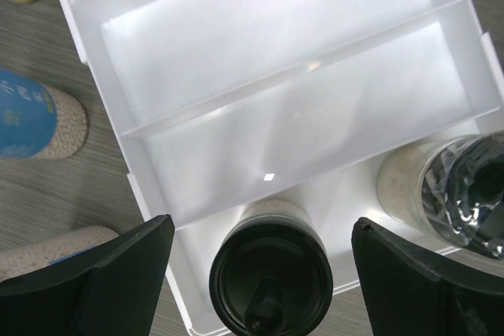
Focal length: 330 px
Operator: How big is the sideways gap from the hand to the black cap at (x=270, y=272), and which way? Answer in a sentence.
Robot: The side-to-side move that centers the gripper on the black cap at (x=270, y=272) is 0.5 centimeters to the right.
Operator: Would the gripper still be short of the white divided tray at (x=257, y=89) after advancing 32 centimeters in the direction it points?
Robot: No.
